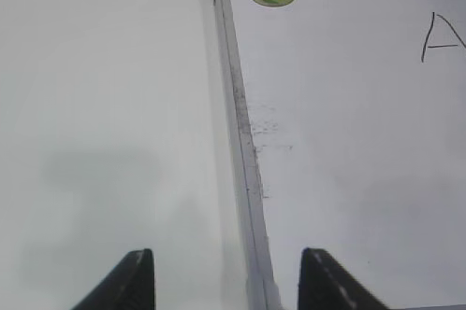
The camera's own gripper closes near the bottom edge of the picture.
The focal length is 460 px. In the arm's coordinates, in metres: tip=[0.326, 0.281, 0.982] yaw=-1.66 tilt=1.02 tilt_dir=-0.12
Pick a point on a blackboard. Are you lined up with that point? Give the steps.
Blackboard: pixel (240, 120)
Going straight down, the gripper lands: below the picture
Offset right in the picture: about 0.026 m
Offset up in the picture: about 0.231 m
Picture right, in the arm's axes = (cos(yaw), sin(yaw)) = (cos(-1.66), sin(-1.66)) = (-0.089, -0.996)
Picture up, in the arm's axes = (-sin(yaw), cos(yaw)) = (0.996, -0.089)
Move = offset right * picture right + offset up * picture up = 0.026 * (-0.089, -0.996) + 0.231 * (0.996, -0.089) = (0.228, -0.046) m
New position = tip + move = (0.326, 0.281) + (0.228, -0.046) = (0.554, 0.235) m
Distance to move = sqrt(0.228^2 + (-0.046)^2) = 0.233 m
Lined up (within 0.02 m)? 0.233 >= 0.02, so no
